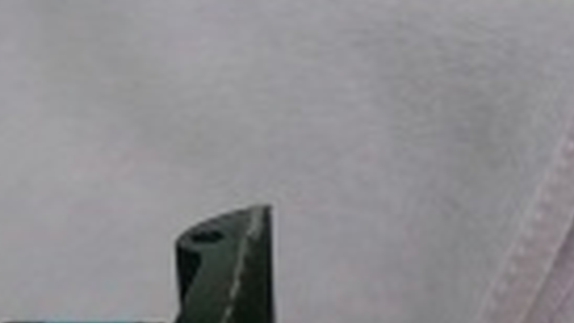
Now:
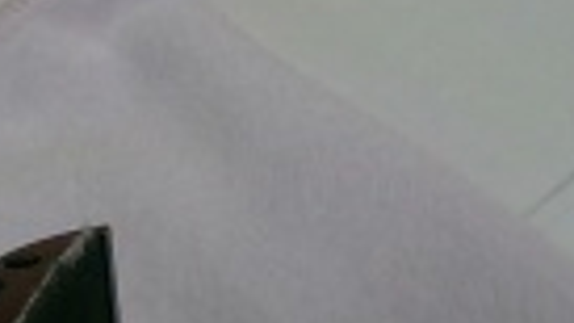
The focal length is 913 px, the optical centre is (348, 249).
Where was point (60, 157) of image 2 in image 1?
out of view
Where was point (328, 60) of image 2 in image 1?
out of view
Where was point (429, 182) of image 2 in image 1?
out of view
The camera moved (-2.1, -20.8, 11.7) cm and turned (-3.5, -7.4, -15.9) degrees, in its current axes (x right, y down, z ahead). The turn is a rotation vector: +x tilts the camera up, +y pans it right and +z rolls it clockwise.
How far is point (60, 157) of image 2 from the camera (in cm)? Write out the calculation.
In image 1: out of view, so can't triangulate
Depth by eye ~ 22.3 cm
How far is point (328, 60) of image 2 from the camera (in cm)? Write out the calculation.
In image 1: out of view, so can't triangulate
Depth by eye ~ 23.2 cm
